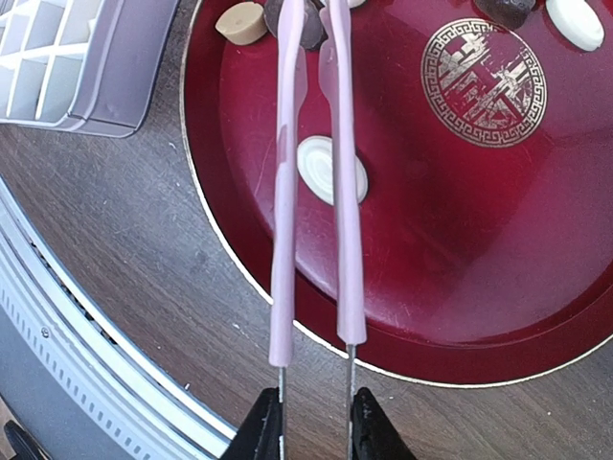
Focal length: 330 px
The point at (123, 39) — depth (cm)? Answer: 13.3 cm
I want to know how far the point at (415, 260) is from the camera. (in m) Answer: 0.155 m
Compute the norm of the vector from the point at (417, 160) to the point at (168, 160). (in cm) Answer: 13.8 cm
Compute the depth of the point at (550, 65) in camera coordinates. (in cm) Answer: 12.6 cm
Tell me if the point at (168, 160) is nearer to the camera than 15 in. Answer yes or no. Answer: Yes
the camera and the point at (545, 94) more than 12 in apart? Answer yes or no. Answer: No
